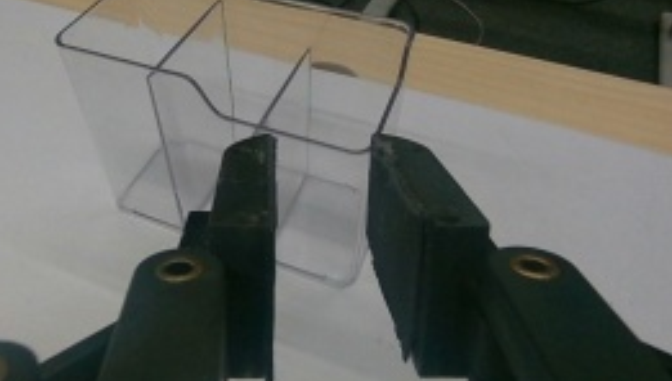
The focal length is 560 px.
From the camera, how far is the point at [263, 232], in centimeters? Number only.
7.4
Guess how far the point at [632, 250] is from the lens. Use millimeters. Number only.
279
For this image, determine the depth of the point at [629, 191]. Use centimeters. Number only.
30.3
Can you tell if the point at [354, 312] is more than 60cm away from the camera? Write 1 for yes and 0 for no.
0
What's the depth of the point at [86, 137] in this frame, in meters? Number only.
0.308
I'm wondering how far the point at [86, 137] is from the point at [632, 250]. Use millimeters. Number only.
288
